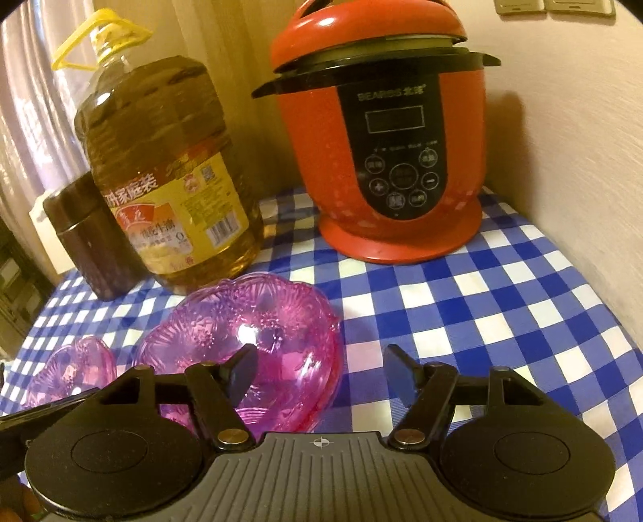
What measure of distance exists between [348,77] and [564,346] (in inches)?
10.44

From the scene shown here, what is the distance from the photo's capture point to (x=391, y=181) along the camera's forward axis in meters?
0.231

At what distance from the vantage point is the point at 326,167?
0.839 ft

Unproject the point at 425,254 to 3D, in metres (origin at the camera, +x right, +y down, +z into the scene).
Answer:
(0.103, -0.023, 0.284)

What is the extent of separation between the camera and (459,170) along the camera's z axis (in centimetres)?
22.9

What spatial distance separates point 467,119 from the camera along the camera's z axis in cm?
20.2

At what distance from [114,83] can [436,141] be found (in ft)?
0.968

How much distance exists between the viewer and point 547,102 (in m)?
0.202

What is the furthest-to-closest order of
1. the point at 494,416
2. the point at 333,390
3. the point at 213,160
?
the point at 213,160, the point at 333,390, the point at 494,416

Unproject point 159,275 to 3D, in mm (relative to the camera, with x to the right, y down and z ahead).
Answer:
(-193, -3, 323)

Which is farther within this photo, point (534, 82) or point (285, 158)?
point (285, 158)

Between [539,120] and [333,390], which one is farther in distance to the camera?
[539,120]

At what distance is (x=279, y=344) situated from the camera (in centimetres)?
24.8

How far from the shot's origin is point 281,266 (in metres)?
0.344

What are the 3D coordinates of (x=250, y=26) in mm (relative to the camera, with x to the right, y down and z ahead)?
(-98, -348, 297)

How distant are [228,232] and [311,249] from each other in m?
0.099

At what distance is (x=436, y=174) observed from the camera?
223 millimetres

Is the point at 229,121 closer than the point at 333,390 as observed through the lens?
No

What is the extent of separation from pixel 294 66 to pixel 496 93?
26.0cm

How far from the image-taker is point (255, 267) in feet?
1.169

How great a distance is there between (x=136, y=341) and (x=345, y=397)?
258 millimetres

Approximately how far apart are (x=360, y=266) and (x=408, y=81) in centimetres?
18.8

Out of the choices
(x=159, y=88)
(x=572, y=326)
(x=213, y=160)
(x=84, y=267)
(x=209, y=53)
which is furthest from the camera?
(x=84, y=267)
